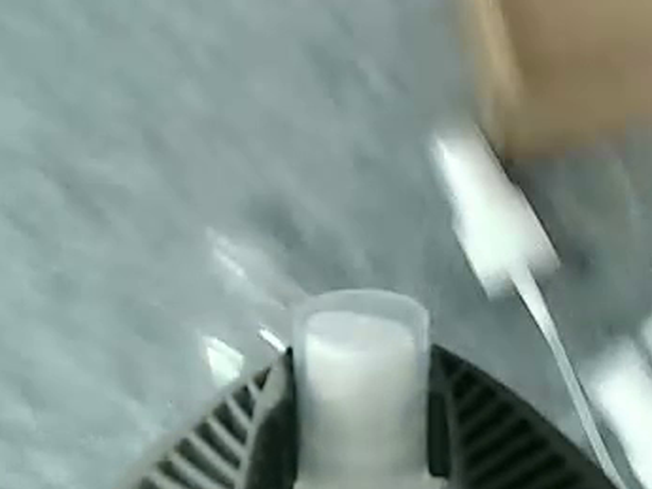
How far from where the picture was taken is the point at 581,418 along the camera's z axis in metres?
0.217

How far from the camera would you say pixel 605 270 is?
0.223 meters

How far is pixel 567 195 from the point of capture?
0.749ft

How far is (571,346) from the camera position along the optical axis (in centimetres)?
22.1

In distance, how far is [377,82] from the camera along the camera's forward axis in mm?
243

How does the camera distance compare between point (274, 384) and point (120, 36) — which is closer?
point (274, 384)

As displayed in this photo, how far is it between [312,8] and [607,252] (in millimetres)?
109

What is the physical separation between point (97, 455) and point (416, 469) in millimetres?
137

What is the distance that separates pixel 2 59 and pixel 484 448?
0.700 feet

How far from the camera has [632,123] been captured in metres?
0.228

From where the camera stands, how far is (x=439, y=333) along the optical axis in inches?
8.97

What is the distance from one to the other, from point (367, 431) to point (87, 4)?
0.621 feet

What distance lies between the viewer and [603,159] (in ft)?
0.748

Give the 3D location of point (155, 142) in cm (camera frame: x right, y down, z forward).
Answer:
(-4.8, -2.9, 25.1)

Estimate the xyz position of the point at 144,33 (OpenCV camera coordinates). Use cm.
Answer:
(-5.2, -6.1, 25.9)

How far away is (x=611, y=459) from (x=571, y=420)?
0.047 feet

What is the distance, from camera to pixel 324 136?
0.243 m

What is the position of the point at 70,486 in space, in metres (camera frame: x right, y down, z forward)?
(-0.069, 0.066, 0.238)

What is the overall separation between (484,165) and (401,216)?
1.06 inches

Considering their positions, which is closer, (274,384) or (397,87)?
(274,384)

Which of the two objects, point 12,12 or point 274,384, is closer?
point 274,384
